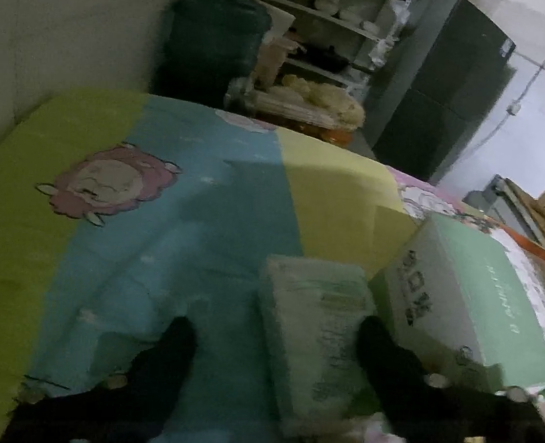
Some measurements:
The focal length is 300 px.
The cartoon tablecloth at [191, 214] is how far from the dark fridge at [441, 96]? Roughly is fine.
It's about 1976 mm.
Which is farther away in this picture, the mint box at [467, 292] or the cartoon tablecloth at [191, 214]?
The cartoon tablecloth lies farther out.
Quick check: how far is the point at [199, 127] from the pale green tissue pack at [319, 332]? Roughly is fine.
My estimate is 197 mm.
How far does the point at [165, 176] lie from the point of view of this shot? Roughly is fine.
185 mm from the camera.
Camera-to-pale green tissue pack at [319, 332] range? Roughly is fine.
109 mm.
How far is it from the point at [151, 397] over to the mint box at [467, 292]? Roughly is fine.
About 114 mm, straight-line.
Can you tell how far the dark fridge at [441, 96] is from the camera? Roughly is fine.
1580 mm or so.
